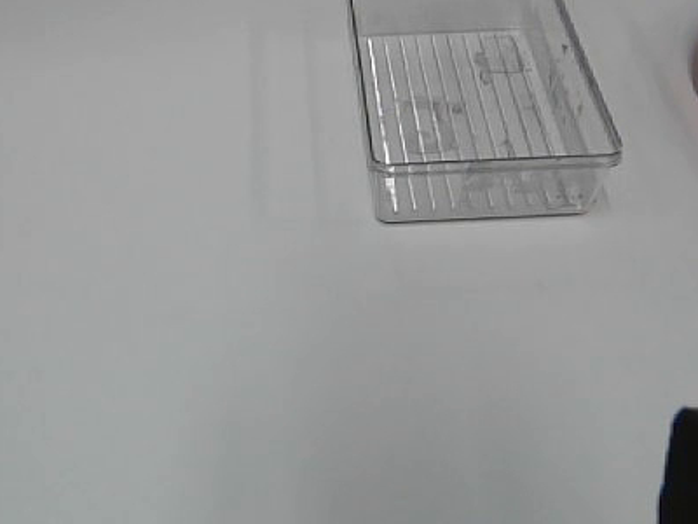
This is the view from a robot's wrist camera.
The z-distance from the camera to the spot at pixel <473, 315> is 17 in.
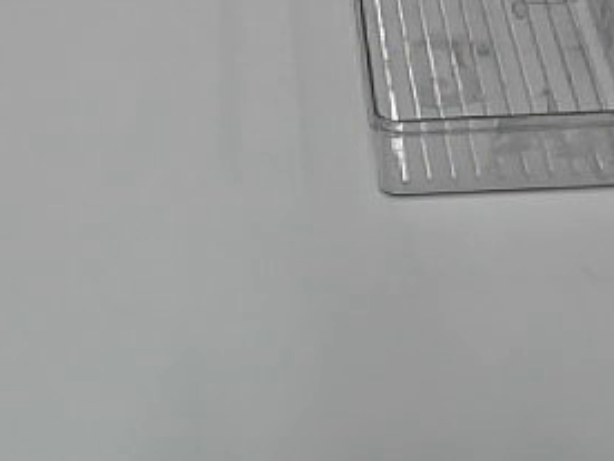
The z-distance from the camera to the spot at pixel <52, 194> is 19 in.
